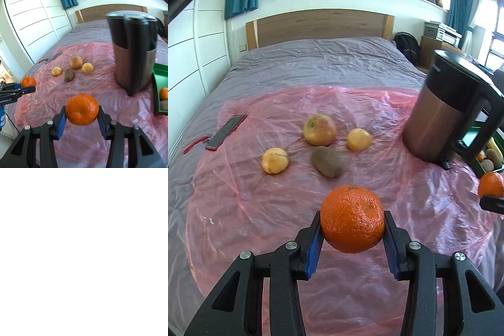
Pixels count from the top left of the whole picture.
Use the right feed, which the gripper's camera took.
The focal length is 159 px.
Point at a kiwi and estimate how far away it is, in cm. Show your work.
Pixel: (327, 161)
Opposite edges: (315, 167), (339, 156)
Size in the image = √((339 - 315)² + (167 - 156)²) = 26 px
True size ≈ 4.9 cm
Distance from the camera = focal length · true size / size in the image = 159 · 4.9 / 26 = 30.0 cm
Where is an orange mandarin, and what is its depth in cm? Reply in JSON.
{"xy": [352, 218], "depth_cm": 8.9}
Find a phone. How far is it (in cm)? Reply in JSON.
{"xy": [225, 129], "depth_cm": 36.9}
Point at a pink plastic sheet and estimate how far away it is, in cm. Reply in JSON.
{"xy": [247, 202], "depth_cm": 23.2}
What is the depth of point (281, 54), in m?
0.885
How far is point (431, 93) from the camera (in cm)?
24.1
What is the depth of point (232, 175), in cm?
25.9
